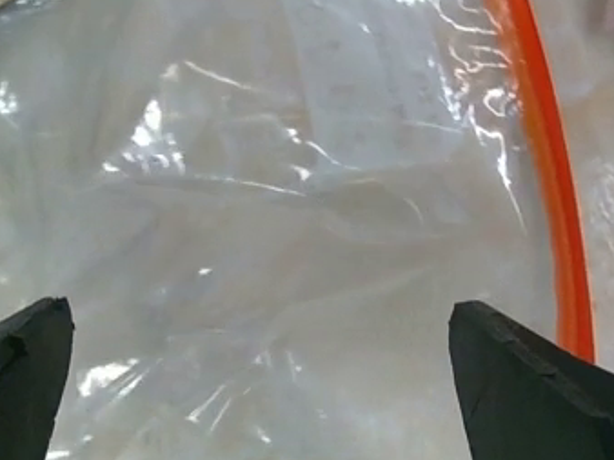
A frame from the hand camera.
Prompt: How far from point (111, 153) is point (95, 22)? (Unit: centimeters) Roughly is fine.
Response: ~6 cm

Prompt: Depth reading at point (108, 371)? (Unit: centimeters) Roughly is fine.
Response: ~29 cm

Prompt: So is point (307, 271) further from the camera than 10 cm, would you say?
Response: yes

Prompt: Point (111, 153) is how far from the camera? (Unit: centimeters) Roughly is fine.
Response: ~29 cm

